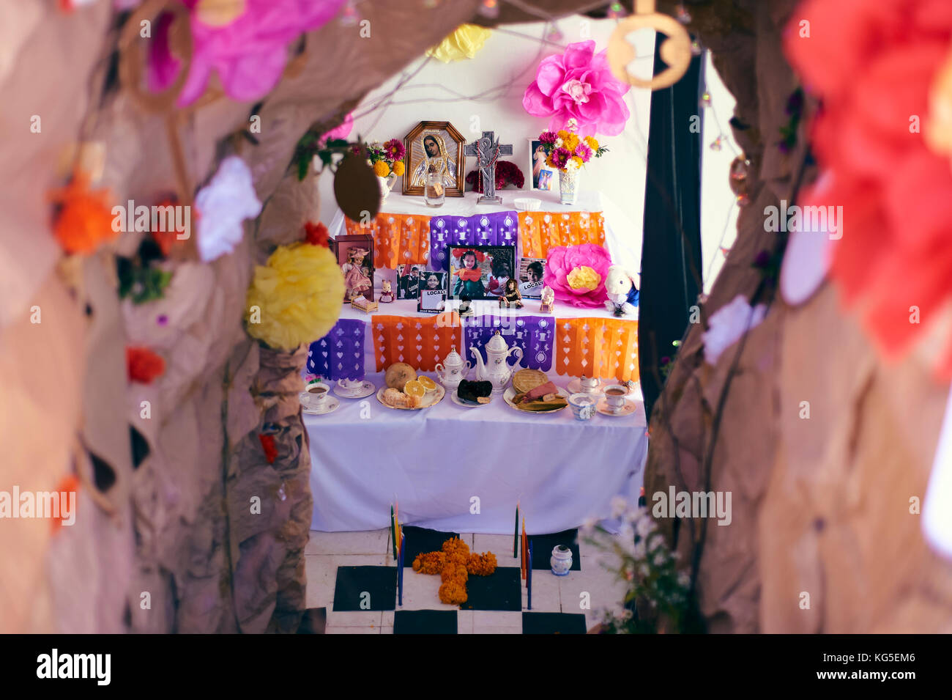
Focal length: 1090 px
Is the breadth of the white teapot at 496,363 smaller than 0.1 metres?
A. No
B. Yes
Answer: A
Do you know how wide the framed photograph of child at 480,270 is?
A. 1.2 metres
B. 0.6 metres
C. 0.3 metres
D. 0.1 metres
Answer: C
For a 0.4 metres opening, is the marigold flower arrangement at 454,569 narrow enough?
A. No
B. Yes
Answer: B
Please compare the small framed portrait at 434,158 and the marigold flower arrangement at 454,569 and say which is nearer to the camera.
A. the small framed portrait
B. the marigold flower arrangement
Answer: B
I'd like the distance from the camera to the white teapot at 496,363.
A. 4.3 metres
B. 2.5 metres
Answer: A
